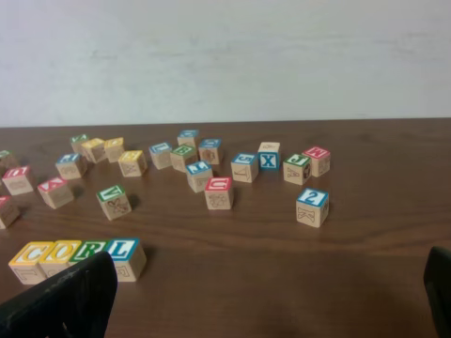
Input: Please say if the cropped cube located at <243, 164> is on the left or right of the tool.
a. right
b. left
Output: b.
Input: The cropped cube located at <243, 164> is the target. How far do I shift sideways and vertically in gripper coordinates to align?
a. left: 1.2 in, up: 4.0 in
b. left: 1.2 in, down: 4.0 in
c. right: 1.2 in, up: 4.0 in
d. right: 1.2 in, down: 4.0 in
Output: b.
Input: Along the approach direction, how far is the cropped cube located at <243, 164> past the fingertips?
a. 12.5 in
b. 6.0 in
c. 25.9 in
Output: a.
